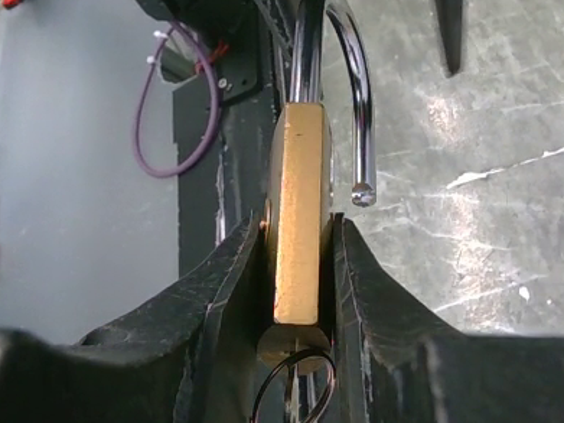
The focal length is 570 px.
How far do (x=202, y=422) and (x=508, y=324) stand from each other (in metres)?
0.327

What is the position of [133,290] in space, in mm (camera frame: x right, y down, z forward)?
(-141, 75, 560)

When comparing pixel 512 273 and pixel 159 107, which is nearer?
pixel 512 273

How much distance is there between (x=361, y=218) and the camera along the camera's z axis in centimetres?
43.5

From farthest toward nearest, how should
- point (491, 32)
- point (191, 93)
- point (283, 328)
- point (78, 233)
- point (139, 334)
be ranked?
point (78, 233) → point (191, 93) → point (491, 32) → point (283, 328) → point (139, 334)

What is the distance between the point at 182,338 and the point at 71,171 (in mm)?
655

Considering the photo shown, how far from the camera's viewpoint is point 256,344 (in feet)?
0.350

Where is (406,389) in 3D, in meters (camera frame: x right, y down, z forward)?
(0.007, 0.010, 0.032)

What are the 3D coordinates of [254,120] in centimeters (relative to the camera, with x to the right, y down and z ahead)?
(-2.5, -8.5, 52.6)

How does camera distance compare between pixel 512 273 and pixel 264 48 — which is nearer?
pixel 512 273

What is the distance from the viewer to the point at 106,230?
2.004 ft

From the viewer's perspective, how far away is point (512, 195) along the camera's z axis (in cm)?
37.0

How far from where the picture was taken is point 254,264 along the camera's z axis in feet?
0.390

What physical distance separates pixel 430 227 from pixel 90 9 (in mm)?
597

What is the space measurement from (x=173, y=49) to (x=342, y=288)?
1.890 feet

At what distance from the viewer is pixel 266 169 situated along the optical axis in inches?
19.79

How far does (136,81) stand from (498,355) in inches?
26.29

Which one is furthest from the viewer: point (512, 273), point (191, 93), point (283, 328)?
point (191, 93)

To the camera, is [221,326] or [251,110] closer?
[221,326]

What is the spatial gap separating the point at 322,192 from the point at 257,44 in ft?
1.491

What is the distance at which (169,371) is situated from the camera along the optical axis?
51 mm

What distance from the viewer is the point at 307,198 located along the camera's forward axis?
4.71 inches

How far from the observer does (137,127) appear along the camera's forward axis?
626 millimetres
